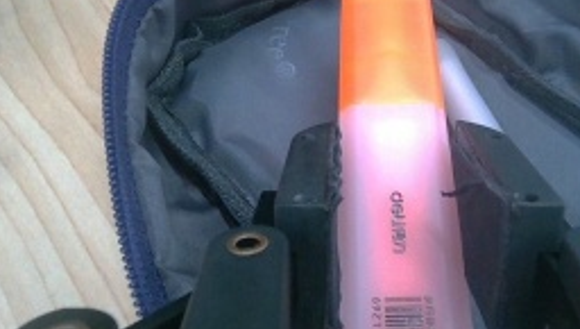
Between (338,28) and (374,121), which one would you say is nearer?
(374,121)

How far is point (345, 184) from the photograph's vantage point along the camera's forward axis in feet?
0.309

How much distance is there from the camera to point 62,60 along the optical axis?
0.590 feet

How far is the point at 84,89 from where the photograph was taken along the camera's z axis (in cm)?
17.2

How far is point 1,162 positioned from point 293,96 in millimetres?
91

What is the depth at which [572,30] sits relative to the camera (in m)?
0.138

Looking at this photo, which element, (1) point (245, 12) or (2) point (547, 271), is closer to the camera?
(2) point (547, 271)

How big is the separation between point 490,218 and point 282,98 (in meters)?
0.084

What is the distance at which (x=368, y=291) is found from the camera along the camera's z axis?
85 mm

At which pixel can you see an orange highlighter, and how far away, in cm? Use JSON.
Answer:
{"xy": [390, 69], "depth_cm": 10.8}

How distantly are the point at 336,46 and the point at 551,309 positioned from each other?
0.352 feet

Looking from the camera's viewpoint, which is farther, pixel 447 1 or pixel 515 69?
pixel 447 1

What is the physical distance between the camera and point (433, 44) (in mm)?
115

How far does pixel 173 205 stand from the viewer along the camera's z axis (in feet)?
0.378

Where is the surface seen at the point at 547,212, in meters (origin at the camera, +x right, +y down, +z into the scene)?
(0.037, 0.007, 0.068)

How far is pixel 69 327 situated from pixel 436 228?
0.192 feet

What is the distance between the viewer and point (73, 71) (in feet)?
0.581

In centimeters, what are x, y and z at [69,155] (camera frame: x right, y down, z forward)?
(-6.6, -0.3, 16.0)
